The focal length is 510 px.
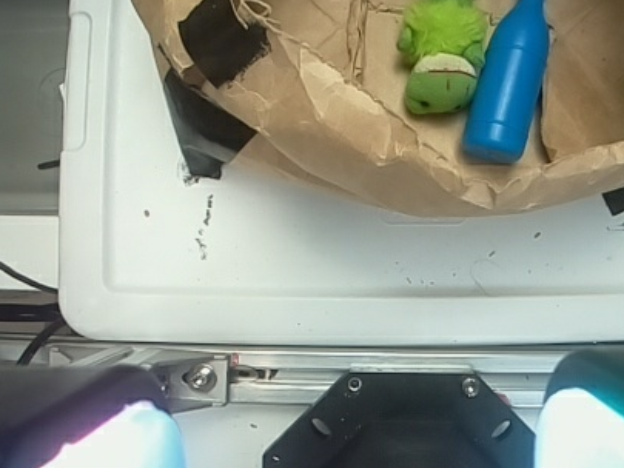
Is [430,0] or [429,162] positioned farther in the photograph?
[430,0]

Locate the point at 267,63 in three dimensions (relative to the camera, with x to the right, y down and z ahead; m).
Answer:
(-0.015, -0.056, 0.167)

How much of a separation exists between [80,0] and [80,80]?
5.0 cm

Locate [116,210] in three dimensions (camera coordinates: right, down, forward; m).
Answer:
(-0.112, -0.014, 0.294)

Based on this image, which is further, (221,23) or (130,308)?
(130,308)

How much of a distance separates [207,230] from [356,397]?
0.401 feet

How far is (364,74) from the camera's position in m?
0.284

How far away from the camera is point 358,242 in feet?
0.918

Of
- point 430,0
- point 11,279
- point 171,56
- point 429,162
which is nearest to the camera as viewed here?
point 429,162

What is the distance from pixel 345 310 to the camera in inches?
10.96

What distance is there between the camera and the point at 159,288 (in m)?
0.289

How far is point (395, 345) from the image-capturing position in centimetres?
27.6

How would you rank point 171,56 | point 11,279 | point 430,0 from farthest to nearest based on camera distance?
point 11,279, point 430,0, point 171,56

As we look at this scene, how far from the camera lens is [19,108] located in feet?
1.200

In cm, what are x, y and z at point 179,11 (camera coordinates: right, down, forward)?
(-4.7, -7.8, 17.6)

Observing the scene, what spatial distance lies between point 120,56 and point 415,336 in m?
0.234

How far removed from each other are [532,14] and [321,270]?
177 millimetres

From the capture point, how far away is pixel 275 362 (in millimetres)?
282

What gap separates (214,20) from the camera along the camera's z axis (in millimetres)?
165

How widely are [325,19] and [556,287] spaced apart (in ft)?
0.648

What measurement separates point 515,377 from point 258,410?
14.2cm

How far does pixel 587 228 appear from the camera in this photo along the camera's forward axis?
0.268 m
